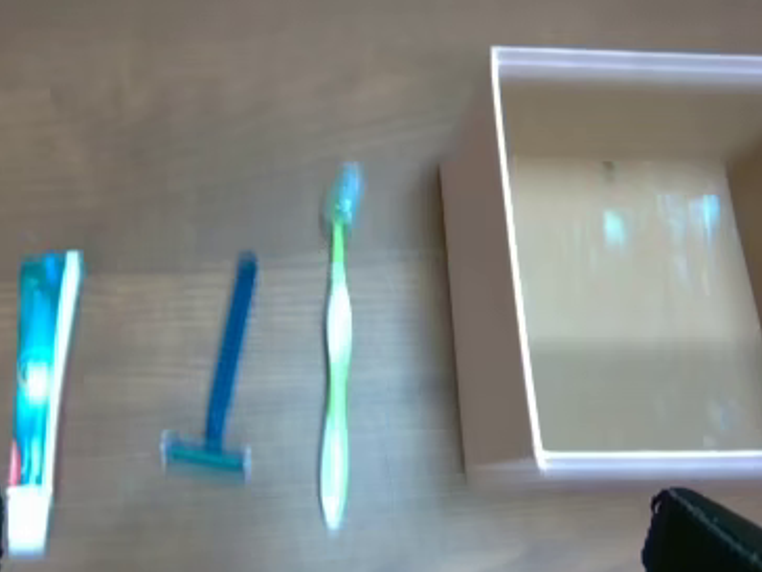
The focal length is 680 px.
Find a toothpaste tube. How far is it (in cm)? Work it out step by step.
Pixel: (51, 271)
Opposite edges: (14, 554), (53, 255)
Apparent size = √((53 - 14)² + (554 - 255)²) = 302 px
True size ≈ 15.0 cm
Distance = focal length · true size / apparent size = 680 · 15.0 / 302 = 33.8 cm
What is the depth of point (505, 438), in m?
0.288
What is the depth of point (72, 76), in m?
0.408
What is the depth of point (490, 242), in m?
0.306
